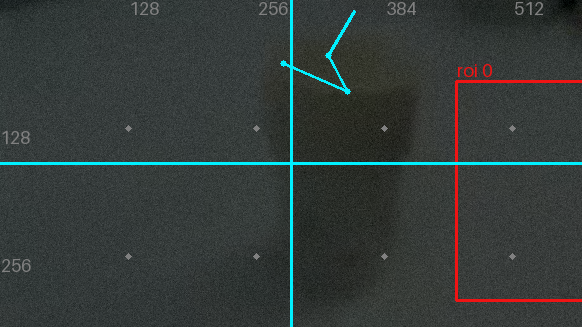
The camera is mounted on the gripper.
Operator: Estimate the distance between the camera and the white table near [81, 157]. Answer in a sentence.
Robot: Along the camera's viewing axis, the white table near [81, 157] is 0.393 m out.
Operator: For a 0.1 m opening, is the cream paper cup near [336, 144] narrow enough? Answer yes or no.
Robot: yes
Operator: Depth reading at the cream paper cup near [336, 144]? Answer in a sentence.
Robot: The depth of the cream paper cup near [336, 144] is 0.224 m.
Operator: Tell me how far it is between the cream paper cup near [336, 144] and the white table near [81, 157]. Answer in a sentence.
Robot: Measured point to point, the cream paper cup near [336, 144] and the white table near [81, 157] are 0.256 m apart.
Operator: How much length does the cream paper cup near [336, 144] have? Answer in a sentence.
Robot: The maximum extent of the cream paper cup near [336, 144] is roughly 0.126 m.
